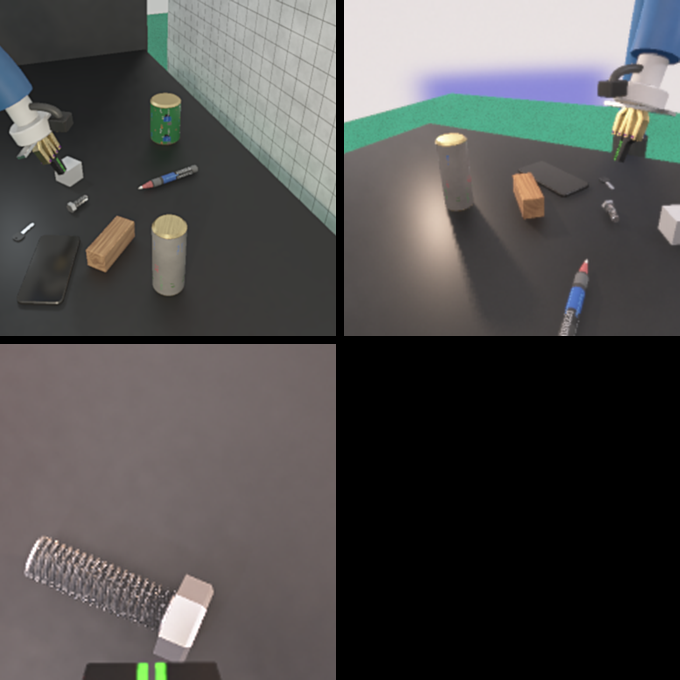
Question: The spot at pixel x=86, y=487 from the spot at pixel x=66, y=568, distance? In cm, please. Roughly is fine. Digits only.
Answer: 3

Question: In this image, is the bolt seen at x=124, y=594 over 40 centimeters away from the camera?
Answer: no

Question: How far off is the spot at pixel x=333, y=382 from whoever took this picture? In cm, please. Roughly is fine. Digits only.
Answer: 20

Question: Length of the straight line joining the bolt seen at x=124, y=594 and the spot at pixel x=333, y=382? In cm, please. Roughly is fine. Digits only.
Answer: 8

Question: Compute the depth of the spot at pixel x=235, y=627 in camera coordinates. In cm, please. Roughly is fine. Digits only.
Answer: 19

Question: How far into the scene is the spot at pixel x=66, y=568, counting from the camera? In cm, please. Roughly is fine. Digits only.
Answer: 18

